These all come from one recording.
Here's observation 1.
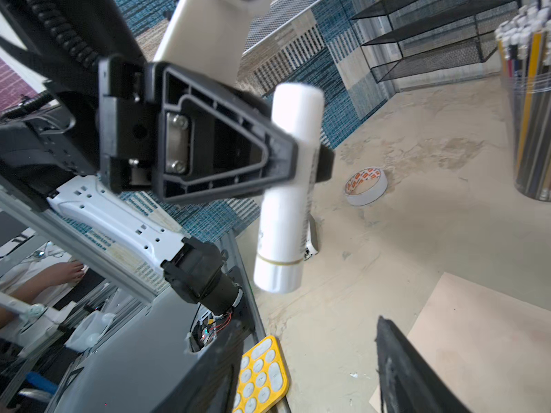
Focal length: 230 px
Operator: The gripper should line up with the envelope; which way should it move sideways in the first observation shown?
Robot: right
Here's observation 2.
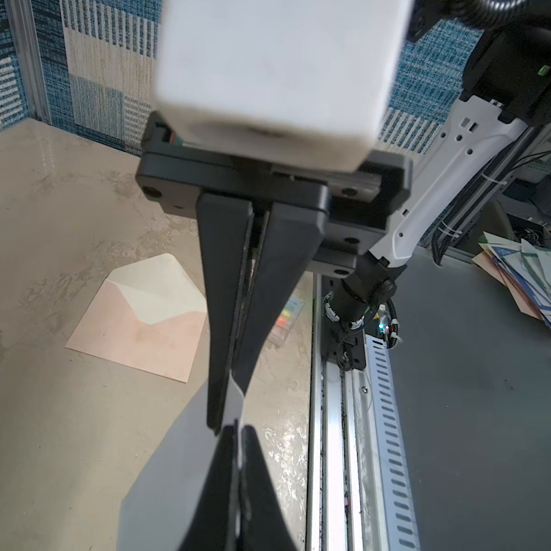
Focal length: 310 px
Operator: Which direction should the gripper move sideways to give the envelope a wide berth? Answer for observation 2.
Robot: right
